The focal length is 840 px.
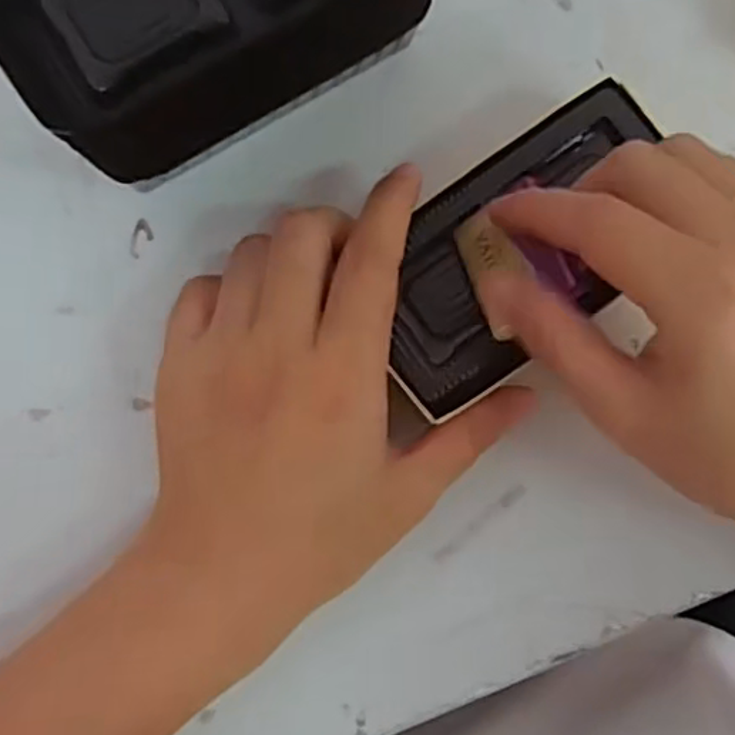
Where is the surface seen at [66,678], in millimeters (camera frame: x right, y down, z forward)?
(-80, 84, 245)

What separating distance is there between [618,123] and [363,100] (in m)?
0.088

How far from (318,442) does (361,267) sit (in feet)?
0.164

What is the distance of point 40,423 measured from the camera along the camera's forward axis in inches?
11.16

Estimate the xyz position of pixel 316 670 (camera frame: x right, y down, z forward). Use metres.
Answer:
(-0.015, 0.099, 0.289)

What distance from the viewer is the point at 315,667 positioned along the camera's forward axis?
11.38 inches

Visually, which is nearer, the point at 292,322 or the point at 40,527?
the point at 292,322

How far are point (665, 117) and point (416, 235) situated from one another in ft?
0.354

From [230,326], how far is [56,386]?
72 millimetres

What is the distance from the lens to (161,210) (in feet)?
0.936

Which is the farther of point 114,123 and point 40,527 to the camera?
point 40,527

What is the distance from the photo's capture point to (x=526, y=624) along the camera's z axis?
11.45 inches

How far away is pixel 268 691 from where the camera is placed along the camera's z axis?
11.41 inches

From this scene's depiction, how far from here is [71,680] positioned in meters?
0.245

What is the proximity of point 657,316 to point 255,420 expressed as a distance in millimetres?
111

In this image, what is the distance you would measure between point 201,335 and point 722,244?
147mm

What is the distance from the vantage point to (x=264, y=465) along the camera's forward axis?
9.29 inches

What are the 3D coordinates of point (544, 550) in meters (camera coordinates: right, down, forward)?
(0.063, 0.062, 0.293)

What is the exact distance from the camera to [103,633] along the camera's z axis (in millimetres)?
248

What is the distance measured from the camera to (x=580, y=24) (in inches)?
11.46
